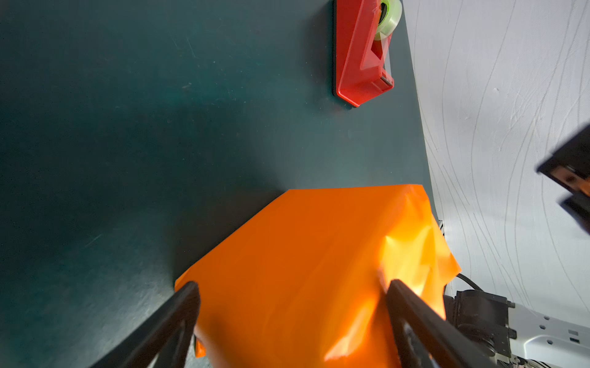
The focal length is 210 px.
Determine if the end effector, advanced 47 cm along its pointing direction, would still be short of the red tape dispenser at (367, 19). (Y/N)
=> N.
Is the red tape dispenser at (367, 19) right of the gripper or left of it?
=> The answer is right.
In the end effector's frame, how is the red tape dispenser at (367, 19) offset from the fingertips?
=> Shift 9.9 cm right, 14.2 cm up and 26.8 cm forward.
